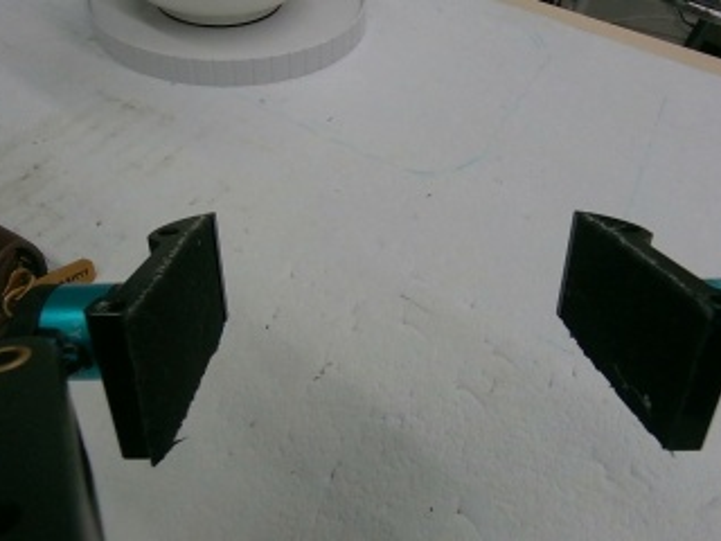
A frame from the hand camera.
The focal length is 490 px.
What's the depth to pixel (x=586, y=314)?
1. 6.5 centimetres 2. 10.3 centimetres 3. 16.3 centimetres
2

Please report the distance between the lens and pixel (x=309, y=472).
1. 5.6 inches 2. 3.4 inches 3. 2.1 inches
1

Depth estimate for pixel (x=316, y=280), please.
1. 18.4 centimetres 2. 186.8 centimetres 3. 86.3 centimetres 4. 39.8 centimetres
1

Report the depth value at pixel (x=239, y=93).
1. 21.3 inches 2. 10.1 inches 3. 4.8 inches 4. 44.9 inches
2

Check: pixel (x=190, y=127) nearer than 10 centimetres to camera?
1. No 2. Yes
1

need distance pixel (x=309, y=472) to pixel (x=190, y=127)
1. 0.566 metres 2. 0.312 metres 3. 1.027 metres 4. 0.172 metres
4

